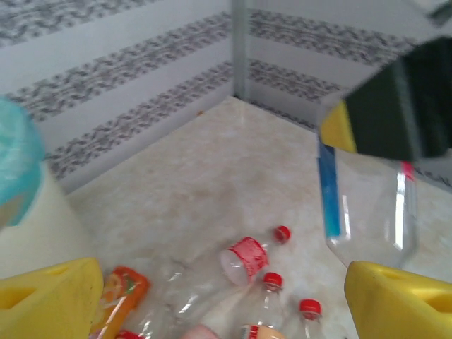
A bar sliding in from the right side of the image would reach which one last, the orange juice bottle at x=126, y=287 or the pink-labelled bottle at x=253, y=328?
the orange juice bottle

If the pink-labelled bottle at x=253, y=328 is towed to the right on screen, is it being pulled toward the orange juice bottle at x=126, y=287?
no

